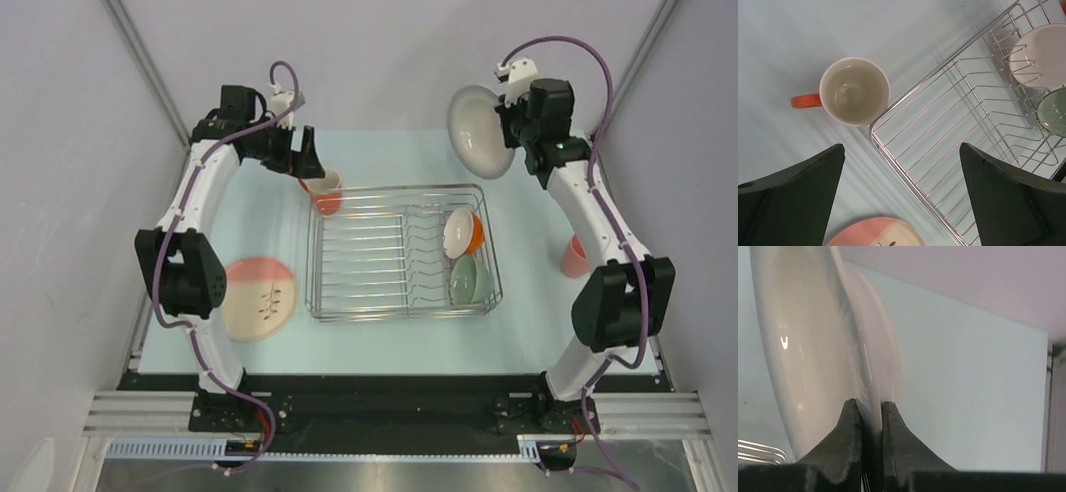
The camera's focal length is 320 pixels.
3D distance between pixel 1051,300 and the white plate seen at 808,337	36 centimeters
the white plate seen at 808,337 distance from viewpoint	22 centimeters
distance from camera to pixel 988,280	44 centimeters
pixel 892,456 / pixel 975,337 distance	44 centimeters
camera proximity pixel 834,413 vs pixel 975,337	pixel 834,413
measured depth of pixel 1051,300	45 centimeters
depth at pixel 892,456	8 centimeters
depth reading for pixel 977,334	50 centimeters
